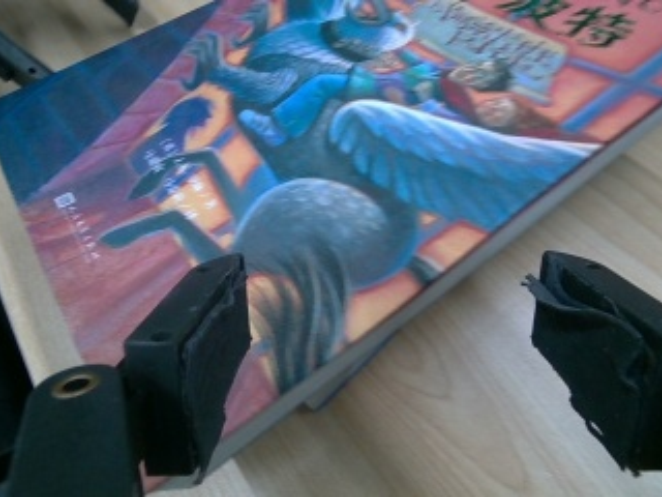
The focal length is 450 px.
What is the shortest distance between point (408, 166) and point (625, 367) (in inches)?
3.55

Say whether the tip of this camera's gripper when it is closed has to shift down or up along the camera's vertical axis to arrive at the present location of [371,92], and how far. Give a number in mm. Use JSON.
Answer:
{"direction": "up", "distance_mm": 67}

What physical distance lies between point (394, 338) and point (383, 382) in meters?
0.02

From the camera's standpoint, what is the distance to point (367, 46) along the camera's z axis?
18.1cm

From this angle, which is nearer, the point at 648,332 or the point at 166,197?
the point at 648,332

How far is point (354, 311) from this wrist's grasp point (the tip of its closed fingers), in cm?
1.5

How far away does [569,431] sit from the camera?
14.8cm

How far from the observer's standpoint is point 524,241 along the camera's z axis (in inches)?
7.35

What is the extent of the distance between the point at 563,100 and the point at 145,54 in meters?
0.17

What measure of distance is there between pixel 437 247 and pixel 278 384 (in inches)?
2.27

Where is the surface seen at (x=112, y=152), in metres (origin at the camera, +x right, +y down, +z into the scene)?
(-0.077, -0.034, 0.162)

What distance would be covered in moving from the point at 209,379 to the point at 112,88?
5.92 inches

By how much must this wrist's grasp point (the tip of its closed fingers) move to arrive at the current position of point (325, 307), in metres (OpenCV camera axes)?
(-0.016, 0.007, 0.011)

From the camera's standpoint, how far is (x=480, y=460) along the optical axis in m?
0.14

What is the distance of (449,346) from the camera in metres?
0.17

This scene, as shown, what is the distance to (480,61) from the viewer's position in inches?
6.67

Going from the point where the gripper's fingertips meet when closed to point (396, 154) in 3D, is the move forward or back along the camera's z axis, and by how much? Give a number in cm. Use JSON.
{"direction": "forward", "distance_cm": 3.7}

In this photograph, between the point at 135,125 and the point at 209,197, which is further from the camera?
the point at 135,125

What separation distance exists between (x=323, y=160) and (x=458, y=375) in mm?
90

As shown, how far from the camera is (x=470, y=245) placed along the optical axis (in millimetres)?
127

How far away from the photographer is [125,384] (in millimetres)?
66

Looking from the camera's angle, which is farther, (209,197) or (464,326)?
(464,326)

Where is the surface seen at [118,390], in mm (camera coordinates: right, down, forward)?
(-29, 20, 63)

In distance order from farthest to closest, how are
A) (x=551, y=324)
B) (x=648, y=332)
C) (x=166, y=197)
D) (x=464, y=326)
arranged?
(x=464, y=326)
(x=166, y=197)
(x=551, y=324)
(x=648, y=332)

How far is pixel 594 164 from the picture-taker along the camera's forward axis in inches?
5.75

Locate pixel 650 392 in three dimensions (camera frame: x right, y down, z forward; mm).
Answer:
(49, 22, 66)

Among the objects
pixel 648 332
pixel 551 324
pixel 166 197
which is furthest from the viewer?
pixel 166 197
